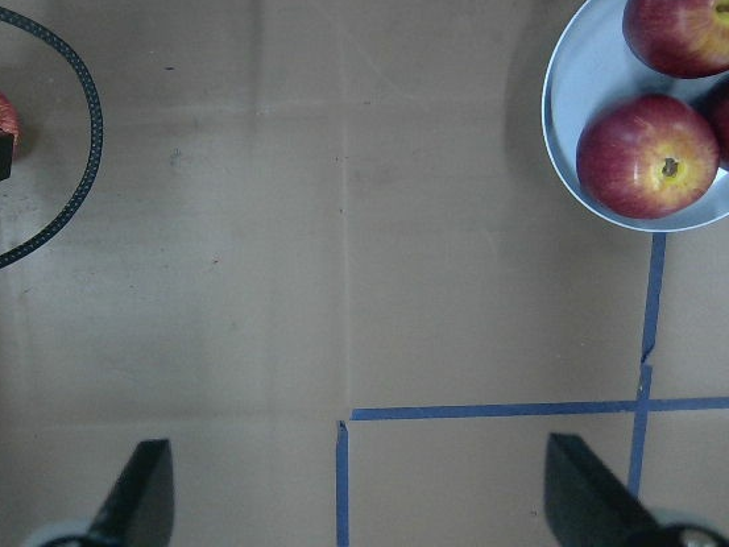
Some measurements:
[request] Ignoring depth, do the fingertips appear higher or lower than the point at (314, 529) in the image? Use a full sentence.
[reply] In the image, the fingertips appear higher than the point at (314, 529).
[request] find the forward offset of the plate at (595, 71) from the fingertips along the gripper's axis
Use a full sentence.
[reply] Along the gripper's pointing direction, the plate at (595, 71) lies ahead of the fingertips by 27.5 cm.
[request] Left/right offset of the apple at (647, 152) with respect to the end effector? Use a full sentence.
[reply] The side offset from the fingertips to the apple at (647, 152) works out to 18.9 cm to the right.
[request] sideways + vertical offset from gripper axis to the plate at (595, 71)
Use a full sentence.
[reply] To center the plate at (595, 71) on the tool axis, the gripper moves 18.0 cm to the right and 14.0 cm up.
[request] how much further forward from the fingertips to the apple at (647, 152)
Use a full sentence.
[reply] To be level with the apple at (647, 152), the gripper must still advance 21.9 cm.
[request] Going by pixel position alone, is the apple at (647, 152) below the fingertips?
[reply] No.
